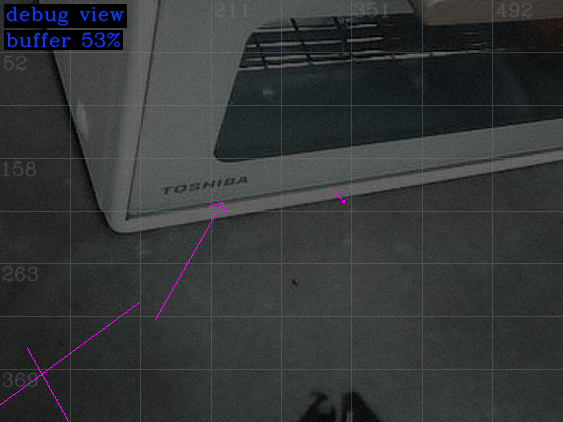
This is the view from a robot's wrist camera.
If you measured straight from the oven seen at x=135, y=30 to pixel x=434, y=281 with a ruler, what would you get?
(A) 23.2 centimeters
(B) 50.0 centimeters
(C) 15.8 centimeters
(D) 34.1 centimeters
A
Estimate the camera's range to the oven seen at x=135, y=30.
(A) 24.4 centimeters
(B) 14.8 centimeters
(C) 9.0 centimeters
A
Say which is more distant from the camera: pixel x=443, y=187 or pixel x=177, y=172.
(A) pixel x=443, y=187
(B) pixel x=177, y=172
A
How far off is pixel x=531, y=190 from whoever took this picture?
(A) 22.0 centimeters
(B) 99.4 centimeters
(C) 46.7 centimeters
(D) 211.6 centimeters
C
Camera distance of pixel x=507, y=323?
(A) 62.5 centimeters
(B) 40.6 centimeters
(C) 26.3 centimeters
B
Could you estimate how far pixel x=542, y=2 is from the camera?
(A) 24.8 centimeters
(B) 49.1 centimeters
A
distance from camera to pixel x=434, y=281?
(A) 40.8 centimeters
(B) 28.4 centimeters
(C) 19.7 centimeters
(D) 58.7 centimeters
A
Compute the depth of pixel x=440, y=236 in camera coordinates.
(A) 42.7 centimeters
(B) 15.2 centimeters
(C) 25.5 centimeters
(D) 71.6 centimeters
A
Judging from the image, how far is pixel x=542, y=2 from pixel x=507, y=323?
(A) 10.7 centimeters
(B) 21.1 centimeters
B
